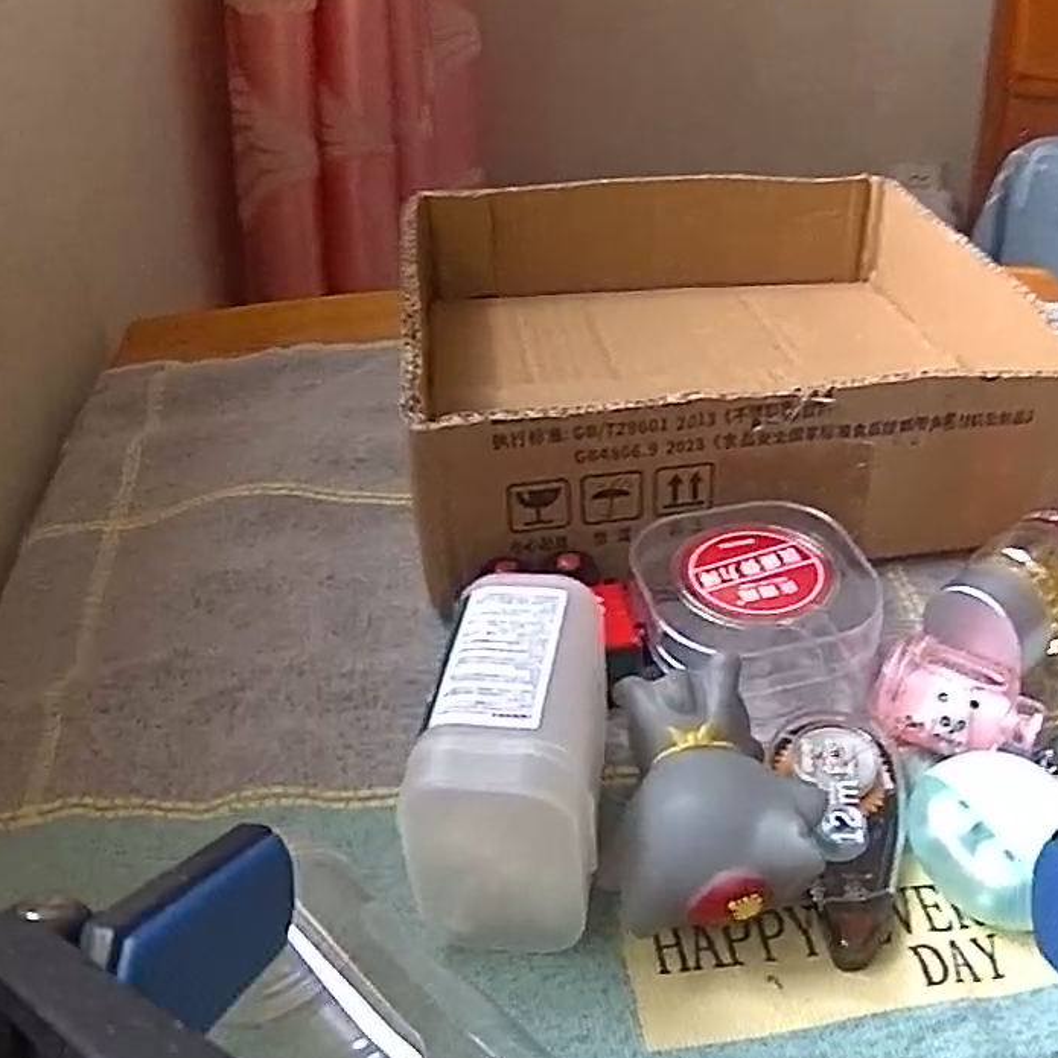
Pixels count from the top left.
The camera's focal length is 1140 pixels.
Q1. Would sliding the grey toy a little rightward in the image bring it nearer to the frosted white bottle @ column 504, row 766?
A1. no

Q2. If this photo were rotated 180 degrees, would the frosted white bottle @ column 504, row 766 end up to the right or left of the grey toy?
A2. right

